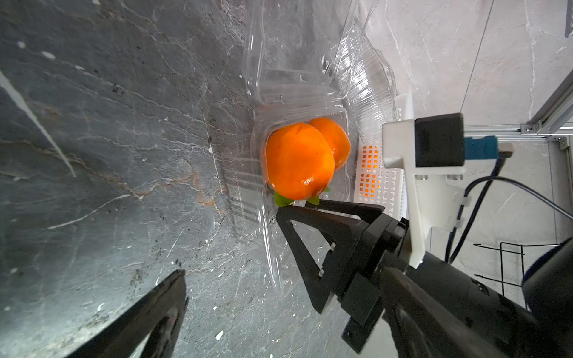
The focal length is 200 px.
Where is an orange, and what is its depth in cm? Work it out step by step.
Location: (299, 153)
Edge pixels: (265, 163), (333, 159)
Size in the image = √((333 − 265)² + (163 − 159)²) = 68 px
Real size ≈ 5.9 cm
Distance from the camera = focal length × real size / size in the image = 200 × 5.9 / 68 = 17.4 cm
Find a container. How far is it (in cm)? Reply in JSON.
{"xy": [289, 49], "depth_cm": 23.5}
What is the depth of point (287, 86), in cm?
23.7
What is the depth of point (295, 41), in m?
0.244
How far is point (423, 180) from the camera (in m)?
0.136
